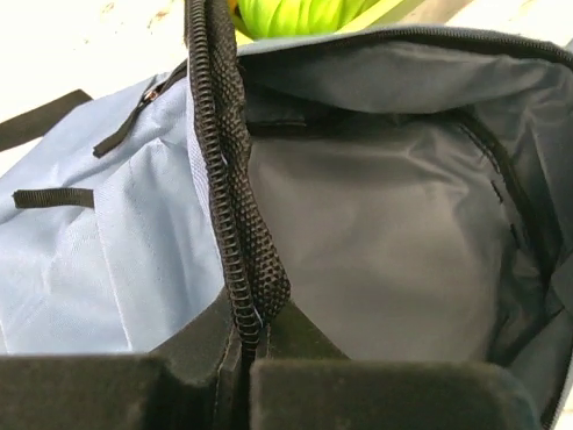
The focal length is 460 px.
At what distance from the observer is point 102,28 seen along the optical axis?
1.344 feet

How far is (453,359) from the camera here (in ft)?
0.988

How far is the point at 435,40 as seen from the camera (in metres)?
0.208

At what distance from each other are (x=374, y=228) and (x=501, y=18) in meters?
0.182

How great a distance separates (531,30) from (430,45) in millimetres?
168

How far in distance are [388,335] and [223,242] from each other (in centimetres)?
24.1

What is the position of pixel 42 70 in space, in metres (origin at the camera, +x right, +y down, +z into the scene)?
(-0.229, -0.136, 0.420)

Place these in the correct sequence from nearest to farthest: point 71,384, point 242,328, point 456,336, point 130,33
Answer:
point 71,384 → point 242,328 → point 456,336 → point 130,33

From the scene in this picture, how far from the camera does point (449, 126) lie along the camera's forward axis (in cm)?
31.2

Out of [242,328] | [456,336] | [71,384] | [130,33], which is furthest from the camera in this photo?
[130,33]

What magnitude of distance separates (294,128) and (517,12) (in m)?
0.184

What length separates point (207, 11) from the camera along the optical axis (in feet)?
0.376

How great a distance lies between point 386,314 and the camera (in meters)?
0.313

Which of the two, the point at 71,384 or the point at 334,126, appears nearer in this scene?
the point at 71,384

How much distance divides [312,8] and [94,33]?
23.8 cm

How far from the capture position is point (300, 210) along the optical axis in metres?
0.331

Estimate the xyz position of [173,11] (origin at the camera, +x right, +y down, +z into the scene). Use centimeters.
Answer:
(-9.8, -17.8, 39.4)

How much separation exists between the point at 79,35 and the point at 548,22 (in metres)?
0.390

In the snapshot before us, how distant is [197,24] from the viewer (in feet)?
0.357

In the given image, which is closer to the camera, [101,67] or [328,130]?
[328,130]

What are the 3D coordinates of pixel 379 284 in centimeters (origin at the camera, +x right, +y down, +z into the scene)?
(6.4, 4.8, 31.7)

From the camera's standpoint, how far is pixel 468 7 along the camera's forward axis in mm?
341
